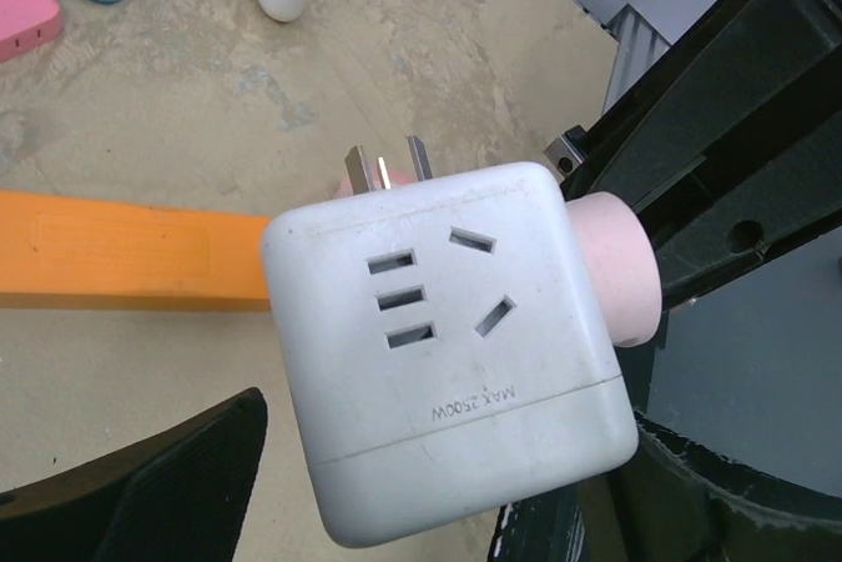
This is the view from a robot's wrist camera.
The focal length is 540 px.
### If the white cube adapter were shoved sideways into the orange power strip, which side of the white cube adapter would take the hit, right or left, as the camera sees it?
left

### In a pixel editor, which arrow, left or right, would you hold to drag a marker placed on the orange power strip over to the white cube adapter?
right

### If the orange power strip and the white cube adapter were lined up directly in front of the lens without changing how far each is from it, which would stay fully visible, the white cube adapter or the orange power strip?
the white cube adapter

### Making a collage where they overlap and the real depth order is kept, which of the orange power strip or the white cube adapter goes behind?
the orange power strip

